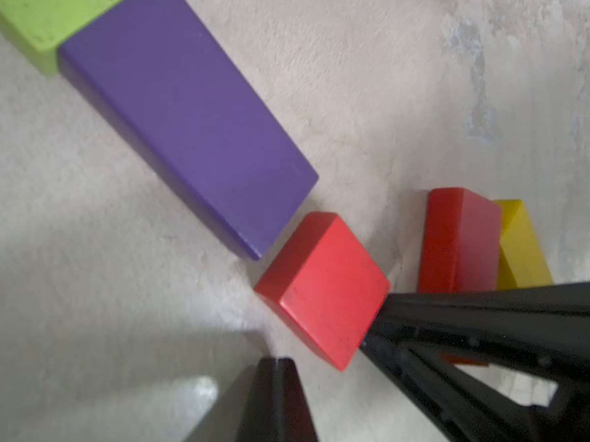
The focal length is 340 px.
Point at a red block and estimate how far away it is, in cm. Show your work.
Position in the image: (324, 286)
Opposite edges: (281, 251), (374, 317)
Apparent span = √((374 − 281)² + (317 − 251)²) = 114 px
Physical span ≈ 3.4 cm
Distance = focal length × physical span ÷ apparent span = 340 × 3.4 ÷ 114 = 10.1 cm
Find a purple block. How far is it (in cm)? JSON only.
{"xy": [147, 63], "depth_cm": 7.3}
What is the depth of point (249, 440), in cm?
6.6
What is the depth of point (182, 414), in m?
0.085
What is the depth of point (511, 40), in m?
0.191
